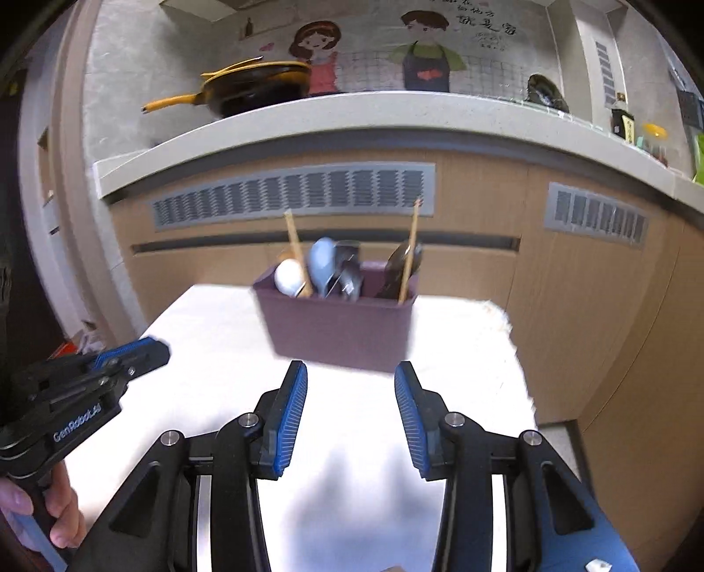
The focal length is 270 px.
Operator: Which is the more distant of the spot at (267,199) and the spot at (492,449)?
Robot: spot at (267,199)
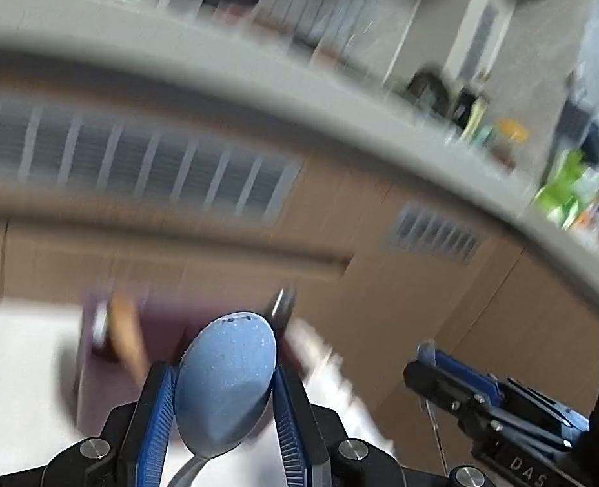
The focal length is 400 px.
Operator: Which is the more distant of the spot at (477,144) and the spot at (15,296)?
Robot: spot at (477,144)
